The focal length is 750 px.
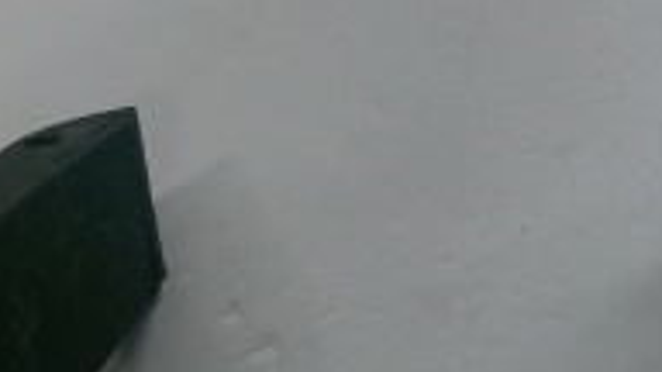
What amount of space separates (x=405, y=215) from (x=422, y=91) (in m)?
0.018

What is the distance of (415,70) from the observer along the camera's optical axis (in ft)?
0.346

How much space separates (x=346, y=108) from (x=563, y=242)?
3.5 centimetres

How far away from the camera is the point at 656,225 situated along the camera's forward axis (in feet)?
0.303

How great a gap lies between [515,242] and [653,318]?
20mm

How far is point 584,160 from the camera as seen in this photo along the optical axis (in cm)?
9.7

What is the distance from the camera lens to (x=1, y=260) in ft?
0.222

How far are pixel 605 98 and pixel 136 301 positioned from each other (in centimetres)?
6.5

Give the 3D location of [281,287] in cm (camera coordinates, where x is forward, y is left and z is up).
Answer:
(9.8, 0.6, -1.3)

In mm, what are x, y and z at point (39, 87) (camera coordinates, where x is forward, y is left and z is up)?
(113, 39, 14)

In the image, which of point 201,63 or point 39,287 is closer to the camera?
point 39,287

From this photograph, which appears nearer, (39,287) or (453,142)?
(39,287)

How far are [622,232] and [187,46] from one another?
0.217 ft

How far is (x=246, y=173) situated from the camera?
0.342ft

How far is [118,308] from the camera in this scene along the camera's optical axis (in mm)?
83

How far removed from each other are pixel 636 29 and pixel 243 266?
0.064 metres

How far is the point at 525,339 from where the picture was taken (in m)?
0.090

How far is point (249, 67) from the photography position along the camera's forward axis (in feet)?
0.360

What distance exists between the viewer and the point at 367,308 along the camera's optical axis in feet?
0.312

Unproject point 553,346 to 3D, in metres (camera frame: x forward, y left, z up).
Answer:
(0.090, -0.027, -0.020)

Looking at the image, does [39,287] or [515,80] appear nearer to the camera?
[39,287]
